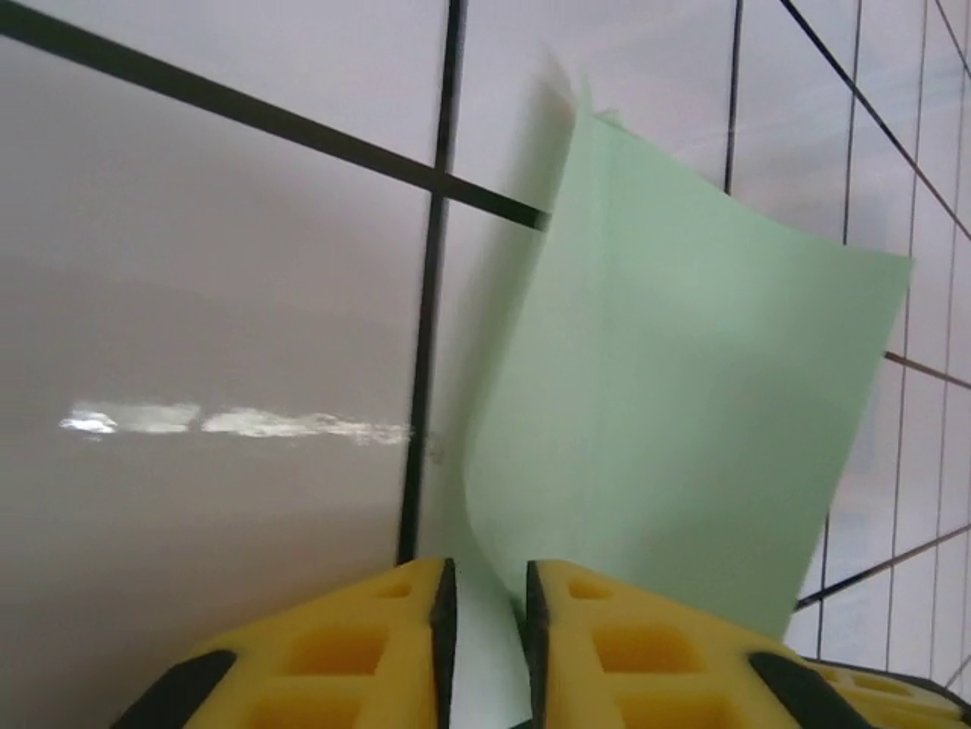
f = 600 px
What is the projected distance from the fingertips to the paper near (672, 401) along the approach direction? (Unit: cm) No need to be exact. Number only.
6
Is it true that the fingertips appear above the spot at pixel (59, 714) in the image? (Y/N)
Y
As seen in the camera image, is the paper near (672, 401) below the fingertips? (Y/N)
N
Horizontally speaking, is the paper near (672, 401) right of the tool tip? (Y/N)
Y
